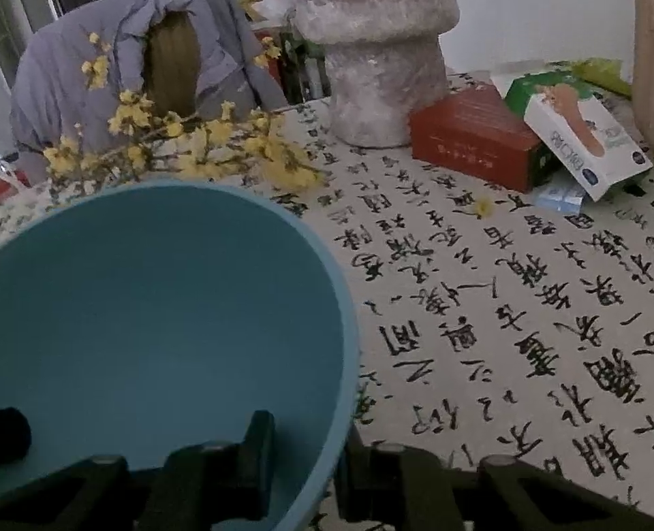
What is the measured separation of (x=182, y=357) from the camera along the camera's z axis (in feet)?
0.587

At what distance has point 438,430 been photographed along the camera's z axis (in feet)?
0.684

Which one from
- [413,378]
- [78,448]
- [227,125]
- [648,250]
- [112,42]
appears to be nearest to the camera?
[78,448]

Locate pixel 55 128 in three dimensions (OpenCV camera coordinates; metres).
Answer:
(-0.602, -0.320, 0.994)

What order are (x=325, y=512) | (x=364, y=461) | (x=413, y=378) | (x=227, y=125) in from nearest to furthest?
(x=364, y=461)
(x=325, y=512)
(x=413, y=378)
(x=227, y=125)

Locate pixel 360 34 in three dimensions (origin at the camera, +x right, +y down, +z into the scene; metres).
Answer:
(0.027, -0.182, 0.369)

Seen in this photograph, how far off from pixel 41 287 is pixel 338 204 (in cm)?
24.0

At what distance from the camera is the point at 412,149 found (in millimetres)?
412

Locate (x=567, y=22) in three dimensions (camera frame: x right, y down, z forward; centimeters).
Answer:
(37.4, -38.3, 65.8)

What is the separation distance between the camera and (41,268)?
0.164 meters

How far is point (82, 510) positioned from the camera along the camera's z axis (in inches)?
2.53

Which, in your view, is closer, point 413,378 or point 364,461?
point 364,461

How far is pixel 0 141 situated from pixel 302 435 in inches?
134.25

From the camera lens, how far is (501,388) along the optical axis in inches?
8.62

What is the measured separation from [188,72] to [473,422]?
3.251 ft

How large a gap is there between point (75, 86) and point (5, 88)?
266.6 cm

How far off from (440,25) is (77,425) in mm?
377

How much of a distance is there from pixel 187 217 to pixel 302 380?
67mm

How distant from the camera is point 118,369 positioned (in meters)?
0.176

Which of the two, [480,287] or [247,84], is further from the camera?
[247,84]

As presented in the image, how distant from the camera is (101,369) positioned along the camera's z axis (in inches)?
6.88

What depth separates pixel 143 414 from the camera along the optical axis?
0.171 metres

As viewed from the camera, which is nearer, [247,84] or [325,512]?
[325,512]
